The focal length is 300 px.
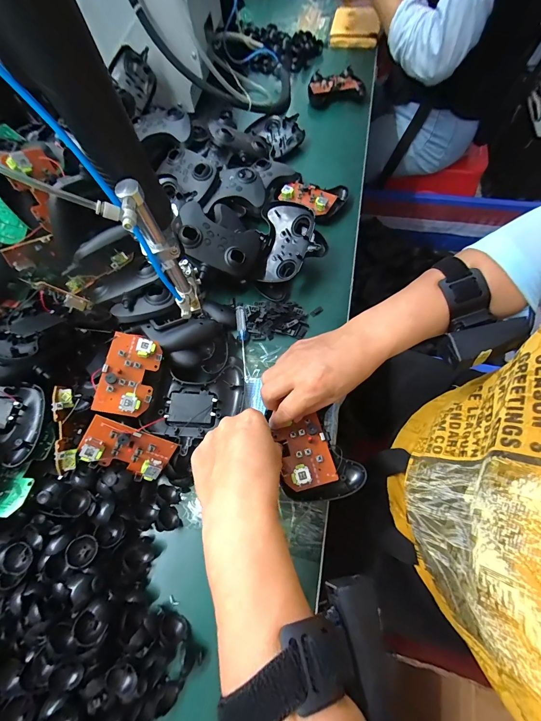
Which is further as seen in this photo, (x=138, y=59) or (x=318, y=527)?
(x=138, y=59)

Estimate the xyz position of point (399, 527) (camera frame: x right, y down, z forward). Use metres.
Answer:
(0.162, 0.209, 0.378)

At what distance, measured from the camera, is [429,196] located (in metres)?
1.011

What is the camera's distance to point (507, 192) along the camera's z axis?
1560 mm

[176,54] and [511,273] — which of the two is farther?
[176,54]

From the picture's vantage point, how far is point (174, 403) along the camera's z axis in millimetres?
361

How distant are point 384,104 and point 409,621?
120.2cm

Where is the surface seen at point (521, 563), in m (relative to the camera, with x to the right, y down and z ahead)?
(0.138, 0.111, 0.166)

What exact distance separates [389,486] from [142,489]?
1.015ft

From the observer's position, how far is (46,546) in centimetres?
29.9

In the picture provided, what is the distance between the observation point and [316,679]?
0.159 metres

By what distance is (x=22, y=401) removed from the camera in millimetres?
345

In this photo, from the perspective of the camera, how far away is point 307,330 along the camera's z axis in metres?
0.436

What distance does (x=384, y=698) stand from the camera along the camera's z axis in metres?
0.649

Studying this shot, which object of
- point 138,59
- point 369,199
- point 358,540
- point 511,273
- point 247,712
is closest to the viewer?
point 247,712

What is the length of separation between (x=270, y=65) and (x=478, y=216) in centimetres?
80.7

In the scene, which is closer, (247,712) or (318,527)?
(247,712)

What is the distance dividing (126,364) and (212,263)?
0.174 metres

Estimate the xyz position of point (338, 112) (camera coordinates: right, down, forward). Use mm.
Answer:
(144, -529, 642)

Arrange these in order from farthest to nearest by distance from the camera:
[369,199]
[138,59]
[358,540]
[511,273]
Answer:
[369,199], [138,59], [358,540], [511,273]

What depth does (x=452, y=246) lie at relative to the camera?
111.4 centimetres

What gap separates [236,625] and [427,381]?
487 millimetres

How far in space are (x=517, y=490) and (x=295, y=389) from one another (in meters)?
0.175
